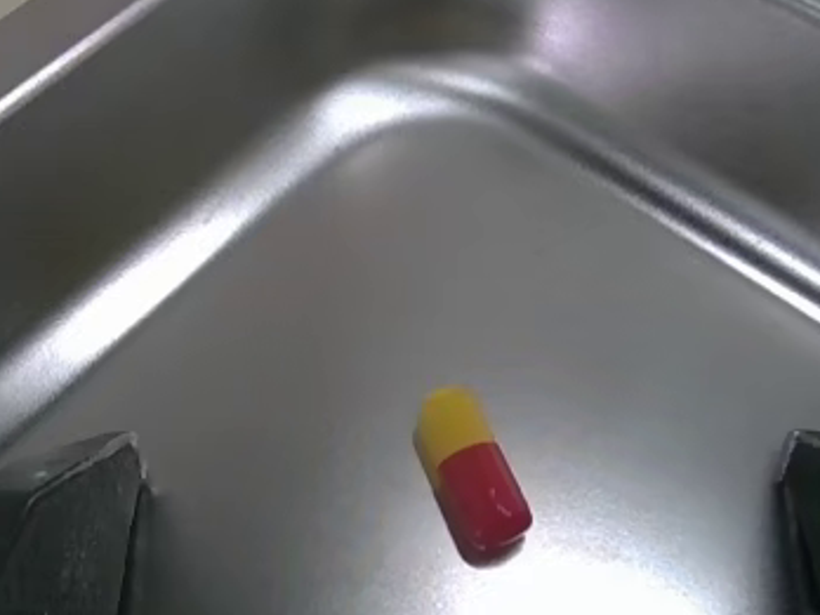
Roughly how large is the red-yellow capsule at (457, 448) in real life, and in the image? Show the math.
Actual size ≈ 2.0 cm
Edge pixels: (431, 393), (506, 551)
Size in the image = √((506 − 431)² + (551 − 393)²) = 175 px
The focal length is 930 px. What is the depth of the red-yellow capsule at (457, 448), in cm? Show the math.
Distance = focal length × actual size / size in the image = 930 × 2.0 / 175 = 10.6 cm
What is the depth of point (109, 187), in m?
0.11
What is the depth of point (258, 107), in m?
0.12
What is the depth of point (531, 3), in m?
0.12
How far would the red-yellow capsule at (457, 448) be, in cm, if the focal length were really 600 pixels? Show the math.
Distance = focal length × actual size / size in the image = 600 × 2.0 / 175 = 6.9 cm
